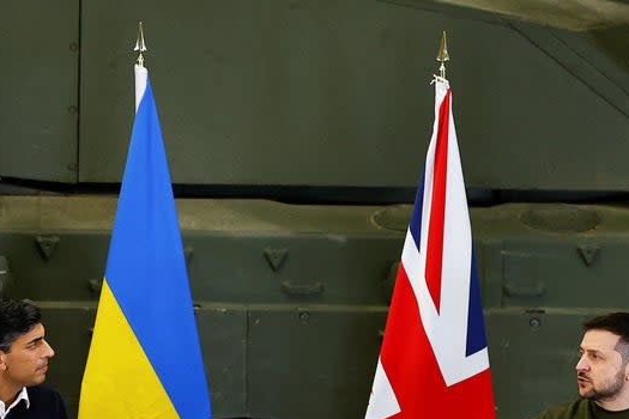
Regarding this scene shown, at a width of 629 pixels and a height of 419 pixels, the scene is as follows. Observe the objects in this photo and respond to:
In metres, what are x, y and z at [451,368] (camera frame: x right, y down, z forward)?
(0.47, 0.55, 15.83)

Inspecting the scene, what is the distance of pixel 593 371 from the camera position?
12.1 meters

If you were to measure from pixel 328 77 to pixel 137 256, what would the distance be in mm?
2107

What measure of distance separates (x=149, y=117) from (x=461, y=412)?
1514 millimetres

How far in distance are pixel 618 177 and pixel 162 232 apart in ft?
8.46

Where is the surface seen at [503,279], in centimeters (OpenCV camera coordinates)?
(71, 26, 1721)

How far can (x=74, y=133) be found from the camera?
17.7 metres

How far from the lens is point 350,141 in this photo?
17.8 m

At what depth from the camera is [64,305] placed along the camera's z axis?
17.0 m

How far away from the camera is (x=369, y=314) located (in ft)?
56.2

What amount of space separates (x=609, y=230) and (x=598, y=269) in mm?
271

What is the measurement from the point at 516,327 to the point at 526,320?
0.04m

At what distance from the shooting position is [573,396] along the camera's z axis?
56.3 ft

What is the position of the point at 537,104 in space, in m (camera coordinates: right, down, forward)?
(0.87, -0.41, 17.82)

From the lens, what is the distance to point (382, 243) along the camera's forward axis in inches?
678

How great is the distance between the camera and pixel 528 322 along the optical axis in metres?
17.1

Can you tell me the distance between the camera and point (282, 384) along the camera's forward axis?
17104 mm

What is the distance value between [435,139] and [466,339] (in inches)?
27.6
